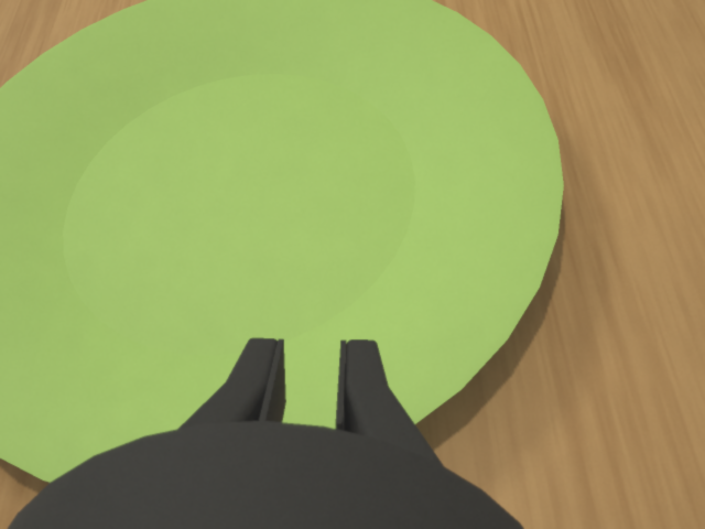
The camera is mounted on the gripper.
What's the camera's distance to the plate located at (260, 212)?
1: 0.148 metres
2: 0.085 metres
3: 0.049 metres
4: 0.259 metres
4
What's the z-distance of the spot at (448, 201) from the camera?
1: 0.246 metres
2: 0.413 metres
1
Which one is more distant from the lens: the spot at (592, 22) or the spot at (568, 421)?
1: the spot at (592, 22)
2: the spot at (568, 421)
1
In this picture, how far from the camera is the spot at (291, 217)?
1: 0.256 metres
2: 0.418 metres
1
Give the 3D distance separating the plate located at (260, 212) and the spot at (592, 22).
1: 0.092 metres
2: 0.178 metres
2
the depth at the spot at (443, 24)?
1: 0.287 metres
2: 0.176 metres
1
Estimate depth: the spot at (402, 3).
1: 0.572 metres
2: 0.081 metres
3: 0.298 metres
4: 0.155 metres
3
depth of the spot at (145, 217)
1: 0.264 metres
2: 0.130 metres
1
